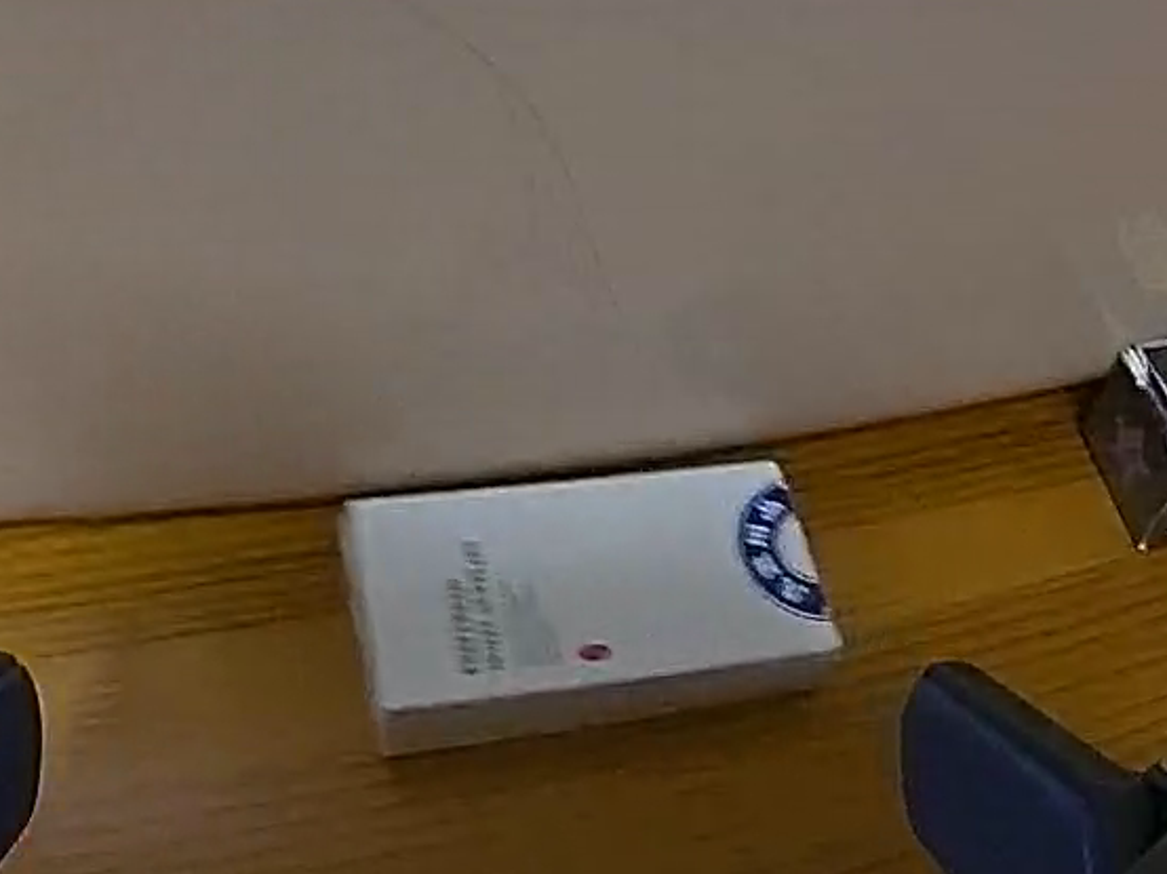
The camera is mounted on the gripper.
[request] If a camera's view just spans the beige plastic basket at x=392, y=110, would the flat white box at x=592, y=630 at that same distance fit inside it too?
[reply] Yes
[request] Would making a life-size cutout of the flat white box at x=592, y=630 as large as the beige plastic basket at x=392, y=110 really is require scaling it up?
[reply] Yes
